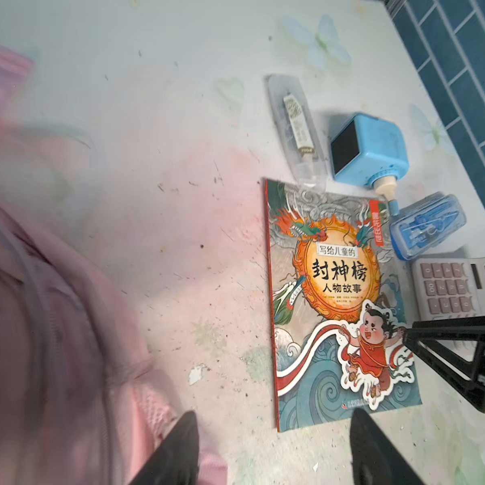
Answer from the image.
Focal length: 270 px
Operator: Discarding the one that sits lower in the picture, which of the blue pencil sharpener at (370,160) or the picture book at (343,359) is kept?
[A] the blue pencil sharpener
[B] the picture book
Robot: A
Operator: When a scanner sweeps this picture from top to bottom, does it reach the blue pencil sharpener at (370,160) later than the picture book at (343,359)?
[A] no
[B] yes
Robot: A
